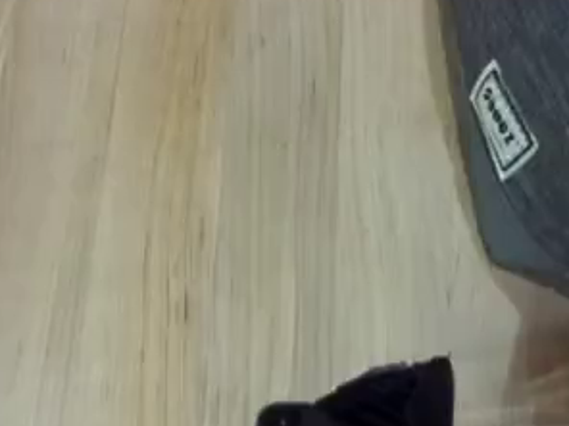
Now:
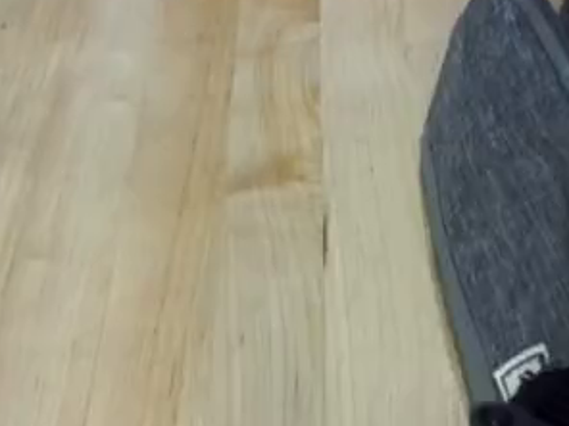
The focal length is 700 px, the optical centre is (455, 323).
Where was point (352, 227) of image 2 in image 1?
out of view
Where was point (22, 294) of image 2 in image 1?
out of view
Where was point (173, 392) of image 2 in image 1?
[197, 81]
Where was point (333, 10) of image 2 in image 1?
out of view
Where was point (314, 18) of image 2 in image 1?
out of view
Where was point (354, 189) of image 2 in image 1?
out of view
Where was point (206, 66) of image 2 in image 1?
out of view
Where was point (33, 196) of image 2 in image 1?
out of view
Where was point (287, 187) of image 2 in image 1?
out of view
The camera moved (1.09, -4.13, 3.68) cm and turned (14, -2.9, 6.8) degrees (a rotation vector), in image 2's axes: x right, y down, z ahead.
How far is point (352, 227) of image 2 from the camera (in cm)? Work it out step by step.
Same point in image 1: out of view, so can't triangulate
Depth ≈ 31.1 cm
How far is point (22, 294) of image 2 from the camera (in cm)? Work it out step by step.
Same point in image 1: out of view, so can't triangulate
Depth ≈ 29.7 cm
